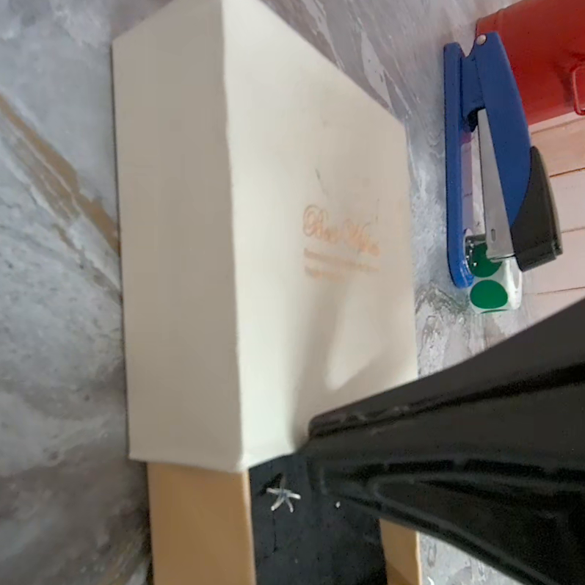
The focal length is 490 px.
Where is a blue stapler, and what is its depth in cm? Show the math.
Pixel: (521, 240)
Edges: (455, 43), (508, 265)
Apparent size = sqrt((508 - 455)^2 + (265 - 43)^2) = 228 px
True size ≈ 14.7 cm
Distance = focal length * true size / apparent size = 490 * 14.7 / 228 = 31.6 cm
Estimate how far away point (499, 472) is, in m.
0.092
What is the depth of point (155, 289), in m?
0.107
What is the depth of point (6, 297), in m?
0.094
